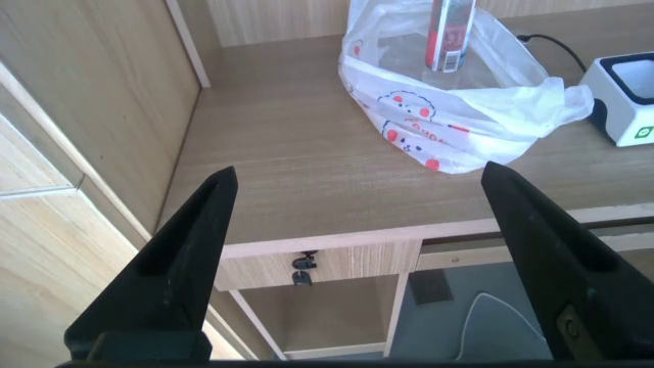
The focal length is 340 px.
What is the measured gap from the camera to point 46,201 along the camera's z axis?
0.995ft

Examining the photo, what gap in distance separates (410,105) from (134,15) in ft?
1.12

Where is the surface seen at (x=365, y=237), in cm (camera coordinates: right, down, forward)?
(4.2, 5.4, 38.0)

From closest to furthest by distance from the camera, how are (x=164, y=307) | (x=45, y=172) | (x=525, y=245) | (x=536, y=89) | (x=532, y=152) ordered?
(x=164, y=307) → (x=525, y=245) → (x=45, y=172) → (x=536, y=89) → (x=532, y=152)

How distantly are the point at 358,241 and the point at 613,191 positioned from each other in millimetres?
308

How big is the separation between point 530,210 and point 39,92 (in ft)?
1.08

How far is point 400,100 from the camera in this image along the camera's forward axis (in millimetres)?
405

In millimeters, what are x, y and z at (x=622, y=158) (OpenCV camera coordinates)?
(374, -39, 425)

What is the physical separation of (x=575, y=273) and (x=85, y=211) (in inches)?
14.78

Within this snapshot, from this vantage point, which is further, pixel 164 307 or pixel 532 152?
pixel 532 152

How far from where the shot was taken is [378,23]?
0.54 m

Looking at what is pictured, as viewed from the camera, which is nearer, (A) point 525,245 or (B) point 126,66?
(A) point 525,245

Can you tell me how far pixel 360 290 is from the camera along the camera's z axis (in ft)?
2.98

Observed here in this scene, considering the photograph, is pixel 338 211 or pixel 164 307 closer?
pixel 164 307

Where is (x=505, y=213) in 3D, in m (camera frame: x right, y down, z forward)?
(0.061, 0.008, 0.116)

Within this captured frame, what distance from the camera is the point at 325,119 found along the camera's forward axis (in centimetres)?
50.1

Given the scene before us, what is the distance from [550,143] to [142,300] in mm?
512

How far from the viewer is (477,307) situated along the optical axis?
99.6 cm

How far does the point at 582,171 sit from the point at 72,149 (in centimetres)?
55.3

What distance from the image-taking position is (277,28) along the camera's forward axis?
0.64 m

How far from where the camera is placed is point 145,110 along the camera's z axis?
1.318ft

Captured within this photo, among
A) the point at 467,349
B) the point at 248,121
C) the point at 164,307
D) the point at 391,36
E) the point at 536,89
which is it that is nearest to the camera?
the point at 164,307

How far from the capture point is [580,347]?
0.08m
